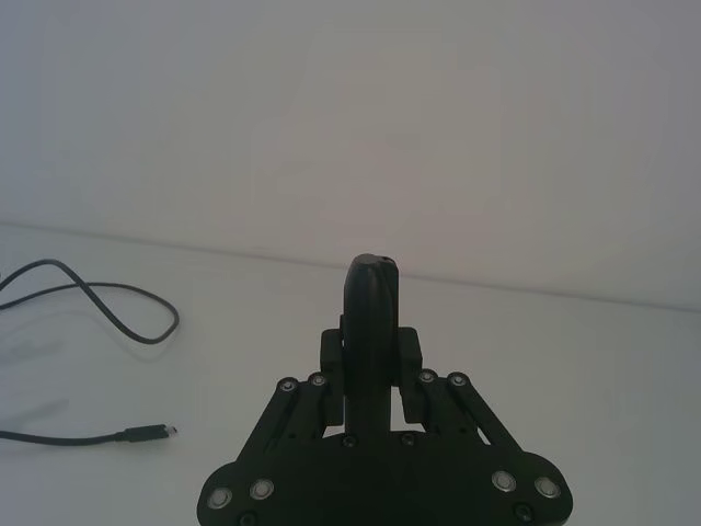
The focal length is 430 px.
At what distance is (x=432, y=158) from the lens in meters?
0.514

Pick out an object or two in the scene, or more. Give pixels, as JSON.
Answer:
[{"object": "data cable", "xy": [137, 435]}]

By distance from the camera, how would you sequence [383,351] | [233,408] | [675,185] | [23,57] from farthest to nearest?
1. [23,57]
2. [675,185]
3. [233,408]
4. [383,351]

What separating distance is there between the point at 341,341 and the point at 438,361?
287mm

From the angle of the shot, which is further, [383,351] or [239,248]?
[239,248]

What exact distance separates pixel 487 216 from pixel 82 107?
1.903 ft

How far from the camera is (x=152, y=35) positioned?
53.5cm

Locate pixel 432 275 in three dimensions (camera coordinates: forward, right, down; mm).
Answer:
(584, 107, 17)

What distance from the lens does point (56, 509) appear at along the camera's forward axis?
11.28 inches

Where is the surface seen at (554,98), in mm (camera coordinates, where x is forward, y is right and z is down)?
(450, 213, -174)

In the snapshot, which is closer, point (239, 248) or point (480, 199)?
point (480, 199)

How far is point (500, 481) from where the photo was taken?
0.102 m

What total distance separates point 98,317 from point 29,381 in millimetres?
101

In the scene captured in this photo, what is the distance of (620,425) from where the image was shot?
1.209 ft

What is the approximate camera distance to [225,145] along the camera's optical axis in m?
0.574

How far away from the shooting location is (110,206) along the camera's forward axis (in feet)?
2.221

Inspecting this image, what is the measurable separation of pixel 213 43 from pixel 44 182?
1.300 feet

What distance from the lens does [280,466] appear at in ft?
0.351
